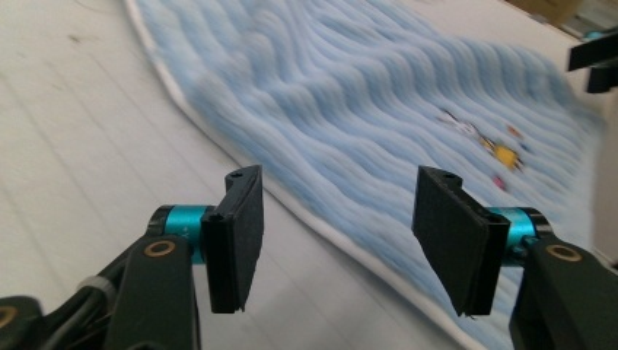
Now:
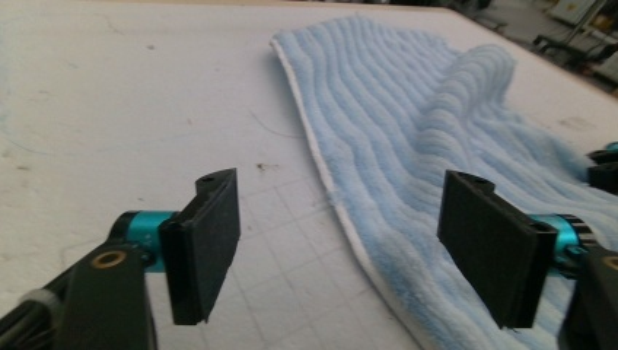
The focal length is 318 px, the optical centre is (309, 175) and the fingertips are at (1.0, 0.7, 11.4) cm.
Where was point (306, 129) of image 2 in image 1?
[129, 2]
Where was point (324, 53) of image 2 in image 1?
out of view
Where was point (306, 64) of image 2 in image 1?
out of view
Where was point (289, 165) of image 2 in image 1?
[111, 38]
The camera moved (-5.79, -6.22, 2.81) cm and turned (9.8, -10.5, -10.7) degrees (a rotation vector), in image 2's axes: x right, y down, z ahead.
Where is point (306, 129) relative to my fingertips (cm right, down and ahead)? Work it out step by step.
Match in image 1: (129, 2)
Lens distortion: small
Corrected for the turn = (129, 2) rotated by (-9.8, 10.5, 10.7) degrees = (234, 56)
Disparity in y = 56 − 129 = -73 px
Pixels from centre = 56 − 175 = -119 px
Depth = (focal length × move down − pixels from centre × move ahead) ÷ disparity = (318 × (-6.22) − (-119) × 2.81) ÷ (-73) = (-1977.96 − (-334.39)) ÷ (-73) = -1643.57 ÷ (-73) = 22.5 cm
Right of the camera = (x − centre x) × depth ÷ focal length = (306 − 309) × 22.5 ÷ 318 = -0.2 cm
Down from the camera = (y − centre y) × depth ÷ focal length = (129 − 175) × 22.5 ÷ 318 = -3.3 cm
Offset = (right, down, depth) − fingertips = (-0.2, -3.3, 22.5) − (1.0, 0.7, 11.4) = (-1.2, -4.0, 11.1) cm
Between the fingers? no
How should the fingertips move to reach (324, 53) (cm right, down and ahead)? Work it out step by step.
Match in image 1: out of view, so can't triangulate
Depth ≈ 28.0 cm
Right of the camera = (x − centre x) × depth ÷ focal length = (324 − 309) × 28.0 ÷ 318 = 1.3 cm
Down from the camera = (y − centre y) × depth ÷ focal length = (53 − 175) × 28.0 ÷ 318 = -10.7 cm
Offset = (right, down, depth) − fingertips = (1.3, -10.7, 28.0) − (1.0, 0.7, 11.4) = (0.3, -11.4, 16.6) cm
Between the fingers? no
